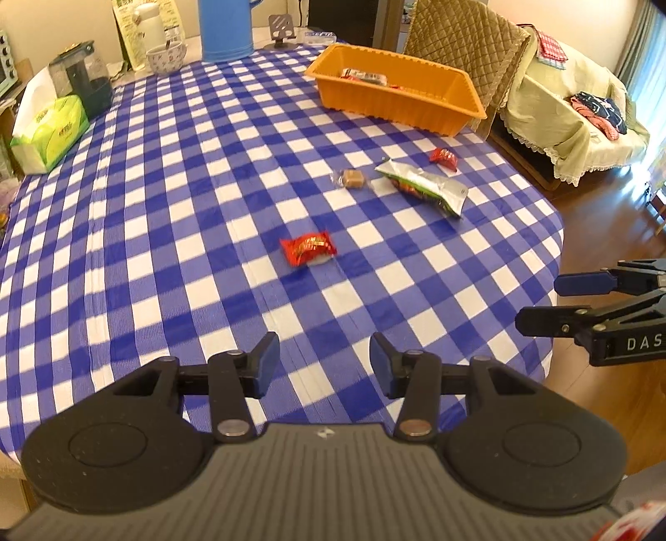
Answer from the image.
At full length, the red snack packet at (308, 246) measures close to 4.3 cm.
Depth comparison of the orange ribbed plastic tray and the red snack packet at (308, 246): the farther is the orange ribbed plastic tray.
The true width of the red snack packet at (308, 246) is 2.3 cm.
